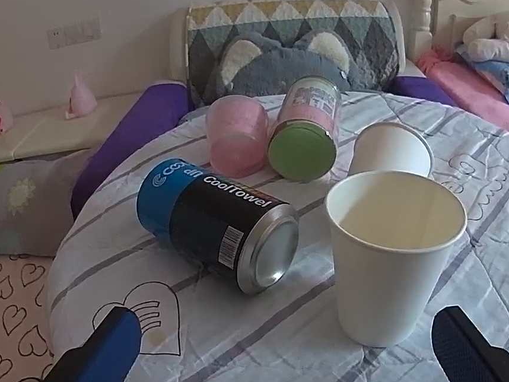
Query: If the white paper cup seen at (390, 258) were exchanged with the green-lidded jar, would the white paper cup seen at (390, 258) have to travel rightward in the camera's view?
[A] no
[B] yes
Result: A
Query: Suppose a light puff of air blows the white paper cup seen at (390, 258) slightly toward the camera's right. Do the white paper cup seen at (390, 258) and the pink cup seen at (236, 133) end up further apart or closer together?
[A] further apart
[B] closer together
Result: A
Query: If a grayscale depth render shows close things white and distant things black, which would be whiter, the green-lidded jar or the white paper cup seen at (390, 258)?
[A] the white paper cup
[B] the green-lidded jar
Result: A
